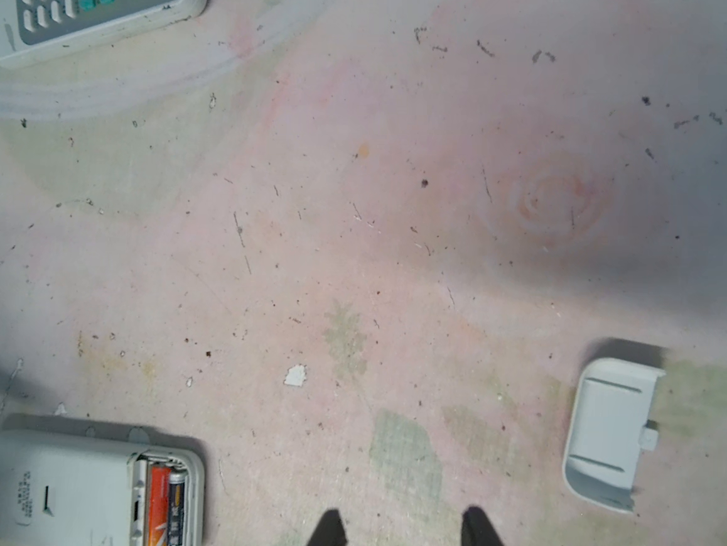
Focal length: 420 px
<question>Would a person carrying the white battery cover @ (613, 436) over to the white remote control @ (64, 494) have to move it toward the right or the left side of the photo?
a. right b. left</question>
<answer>b</answer>
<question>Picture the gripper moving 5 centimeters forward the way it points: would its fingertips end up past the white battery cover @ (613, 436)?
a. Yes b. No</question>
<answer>b</answer>
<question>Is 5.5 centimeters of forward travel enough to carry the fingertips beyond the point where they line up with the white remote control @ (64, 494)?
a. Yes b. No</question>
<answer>b</answer>
